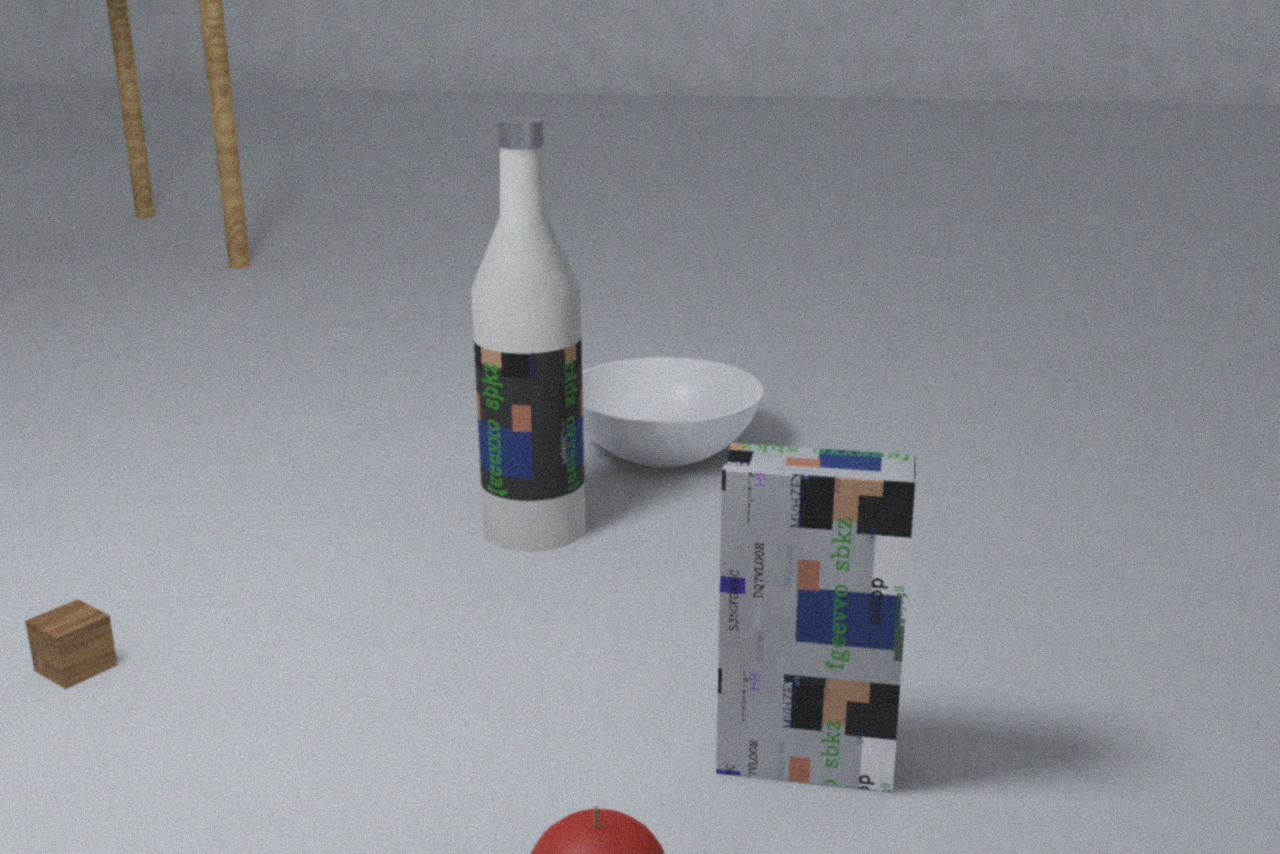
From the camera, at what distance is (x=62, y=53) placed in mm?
3522

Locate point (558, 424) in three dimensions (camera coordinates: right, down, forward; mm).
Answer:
(-57, -2, 953)

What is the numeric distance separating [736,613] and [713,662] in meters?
0.153

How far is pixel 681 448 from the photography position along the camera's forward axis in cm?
108.5

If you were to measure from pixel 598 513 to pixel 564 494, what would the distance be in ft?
0.241

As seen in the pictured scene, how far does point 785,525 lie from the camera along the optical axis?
669mm

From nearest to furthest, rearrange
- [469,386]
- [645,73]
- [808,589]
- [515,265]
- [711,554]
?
[808,589]
[515,265]
[711,554]
[469,386]
[645,73]

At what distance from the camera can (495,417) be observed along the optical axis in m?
0.951

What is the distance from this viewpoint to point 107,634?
0.825 meters

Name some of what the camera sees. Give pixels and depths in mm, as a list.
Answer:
- box (812,613): 684 mm
- bowl (667,401): 1212 mm

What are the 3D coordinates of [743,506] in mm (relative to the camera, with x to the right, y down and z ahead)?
(51, 39, 670)

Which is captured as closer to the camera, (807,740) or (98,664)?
(807,740)

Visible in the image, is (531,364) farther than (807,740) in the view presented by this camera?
Yes

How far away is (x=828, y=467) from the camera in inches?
26.26

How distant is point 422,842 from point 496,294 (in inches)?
15.05

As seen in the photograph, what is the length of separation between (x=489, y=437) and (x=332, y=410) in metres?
0.346

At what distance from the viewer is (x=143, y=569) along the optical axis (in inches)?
37.68

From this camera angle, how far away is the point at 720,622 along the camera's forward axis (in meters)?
0.695
